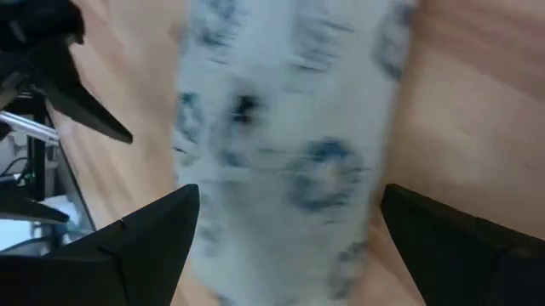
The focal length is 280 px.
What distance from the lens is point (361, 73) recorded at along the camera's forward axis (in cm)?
10.2

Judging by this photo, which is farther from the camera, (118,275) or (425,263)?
(425,263)

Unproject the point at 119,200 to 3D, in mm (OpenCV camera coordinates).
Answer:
(-182, 58, 331)

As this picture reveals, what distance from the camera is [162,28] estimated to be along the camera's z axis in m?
0.229

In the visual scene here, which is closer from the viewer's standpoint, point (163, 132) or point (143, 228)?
point (143, 228)

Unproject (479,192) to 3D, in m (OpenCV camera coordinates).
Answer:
(0.072, 0.014, 0.095)

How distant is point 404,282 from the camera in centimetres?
11.3

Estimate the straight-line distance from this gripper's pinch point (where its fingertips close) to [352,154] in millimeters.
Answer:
27

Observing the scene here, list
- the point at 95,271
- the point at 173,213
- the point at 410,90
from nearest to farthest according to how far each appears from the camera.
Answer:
the point at 95,271 < the point at 173,213 < the point at 410,90

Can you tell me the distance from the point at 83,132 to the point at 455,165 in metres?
0.464

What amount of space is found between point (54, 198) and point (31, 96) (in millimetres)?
218

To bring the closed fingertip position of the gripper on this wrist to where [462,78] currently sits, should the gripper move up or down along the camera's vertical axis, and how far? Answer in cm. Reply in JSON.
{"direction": "up", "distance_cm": 4.4}

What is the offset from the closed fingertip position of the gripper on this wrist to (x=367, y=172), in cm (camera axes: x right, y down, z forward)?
(2.8, -1.0, 0.2)

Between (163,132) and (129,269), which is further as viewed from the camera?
(163,132)

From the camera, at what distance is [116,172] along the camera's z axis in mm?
332

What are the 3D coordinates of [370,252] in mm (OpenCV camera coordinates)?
(43, 44, 121)

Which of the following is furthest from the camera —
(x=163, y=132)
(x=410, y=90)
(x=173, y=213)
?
(x=163, y=132)

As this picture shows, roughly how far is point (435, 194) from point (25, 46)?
9.44 inches

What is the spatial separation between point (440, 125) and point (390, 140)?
0.019 meters

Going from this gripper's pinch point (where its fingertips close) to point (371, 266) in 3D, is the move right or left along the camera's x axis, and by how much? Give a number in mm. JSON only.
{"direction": "right", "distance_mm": 34}

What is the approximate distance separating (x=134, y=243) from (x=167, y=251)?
1.8 cm

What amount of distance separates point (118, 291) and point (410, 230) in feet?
0.273

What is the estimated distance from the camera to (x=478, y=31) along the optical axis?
0.302ft

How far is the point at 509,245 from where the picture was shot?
6.1 centimetres

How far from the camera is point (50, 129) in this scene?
0.537m

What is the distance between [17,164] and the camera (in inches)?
24.28

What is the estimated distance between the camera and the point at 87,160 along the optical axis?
411 millimetres
